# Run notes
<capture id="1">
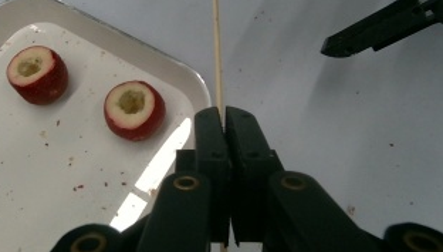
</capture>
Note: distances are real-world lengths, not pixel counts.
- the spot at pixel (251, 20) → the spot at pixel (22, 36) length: 147 mm
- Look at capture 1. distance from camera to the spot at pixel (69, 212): 148 mm
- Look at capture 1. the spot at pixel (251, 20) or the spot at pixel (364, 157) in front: the spot at pixel (364, 157)
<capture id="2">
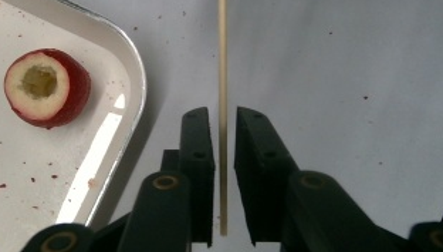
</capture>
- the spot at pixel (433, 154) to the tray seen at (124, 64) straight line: 143 mm
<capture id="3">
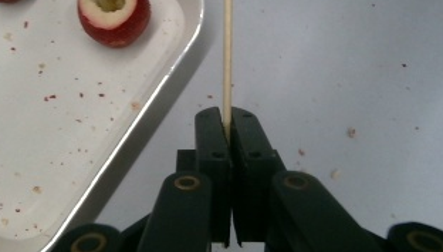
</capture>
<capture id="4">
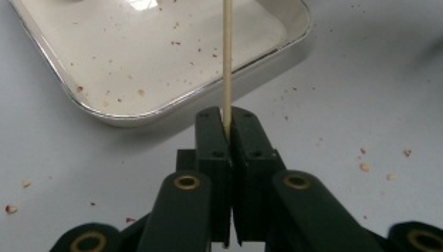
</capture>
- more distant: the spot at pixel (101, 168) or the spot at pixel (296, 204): the spot at pixel (101, 168)
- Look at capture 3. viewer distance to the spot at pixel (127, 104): 136 mm
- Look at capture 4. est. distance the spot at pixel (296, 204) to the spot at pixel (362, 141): 120 mm
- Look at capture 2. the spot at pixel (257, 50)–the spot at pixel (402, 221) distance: 99 mm
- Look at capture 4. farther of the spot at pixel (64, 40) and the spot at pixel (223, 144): the spot at pixel (64, 40)
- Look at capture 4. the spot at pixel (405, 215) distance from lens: 150 mm
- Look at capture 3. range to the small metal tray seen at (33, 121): 130 mm
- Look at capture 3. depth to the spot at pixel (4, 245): 119 mm
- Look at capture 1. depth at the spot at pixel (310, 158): 168 mm
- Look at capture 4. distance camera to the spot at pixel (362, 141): 169 mm
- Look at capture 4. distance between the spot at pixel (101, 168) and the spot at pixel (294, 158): 91 mm
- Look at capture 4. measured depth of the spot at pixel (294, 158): 155 mm
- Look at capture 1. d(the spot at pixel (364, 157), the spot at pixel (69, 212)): 154 mm
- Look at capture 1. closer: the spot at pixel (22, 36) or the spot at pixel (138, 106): the spot at pixel (138, 106)
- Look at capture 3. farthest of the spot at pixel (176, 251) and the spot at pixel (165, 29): the spot at pixel (165, 29)
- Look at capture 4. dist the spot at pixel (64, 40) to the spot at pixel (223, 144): 128 mm
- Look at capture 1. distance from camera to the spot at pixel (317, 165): 167 mm
